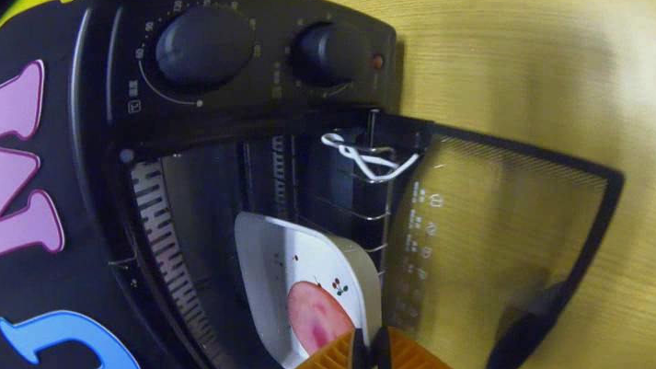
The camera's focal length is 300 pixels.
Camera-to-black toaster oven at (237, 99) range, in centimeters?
11.7 cm.
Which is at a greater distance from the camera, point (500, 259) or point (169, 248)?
Point (169, 248).
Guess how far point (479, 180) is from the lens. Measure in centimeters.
18.0 cm.
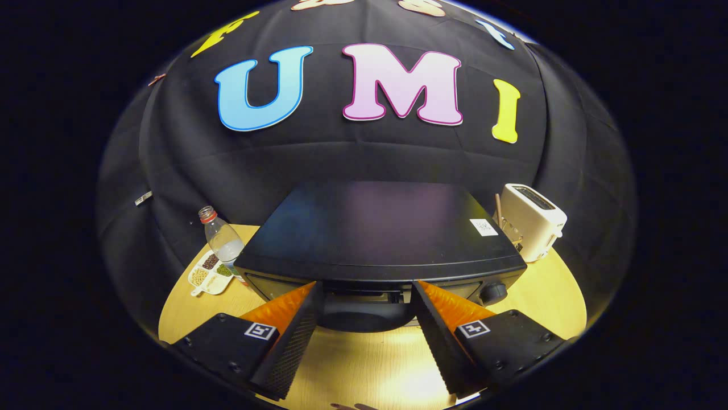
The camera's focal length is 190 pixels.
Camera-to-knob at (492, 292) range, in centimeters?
15.7 cm.
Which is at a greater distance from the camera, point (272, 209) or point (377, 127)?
Point (272, 209).
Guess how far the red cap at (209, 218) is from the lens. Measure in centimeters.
21.1 cm.
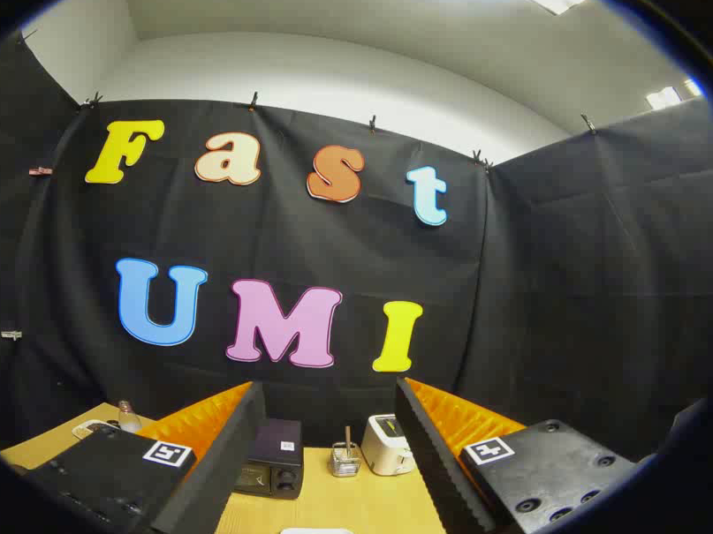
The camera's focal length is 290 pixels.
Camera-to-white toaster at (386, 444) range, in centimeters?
60.9 cm.
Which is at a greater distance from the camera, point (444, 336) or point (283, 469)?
Point (444, 336).
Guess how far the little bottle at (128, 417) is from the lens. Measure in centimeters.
42.3 cm.
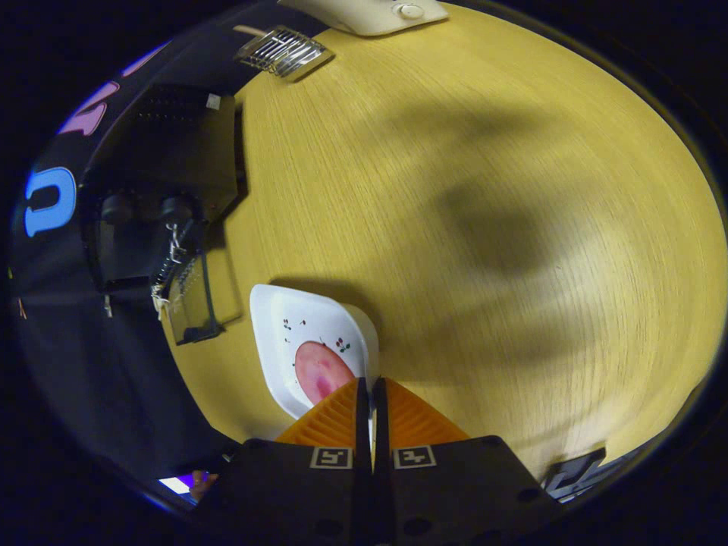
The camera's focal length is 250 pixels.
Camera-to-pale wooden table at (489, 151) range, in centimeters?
12.6 cm.
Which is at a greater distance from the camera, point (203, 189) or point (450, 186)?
Point (203, 189).
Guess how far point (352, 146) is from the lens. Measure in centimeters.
17.2 cm.
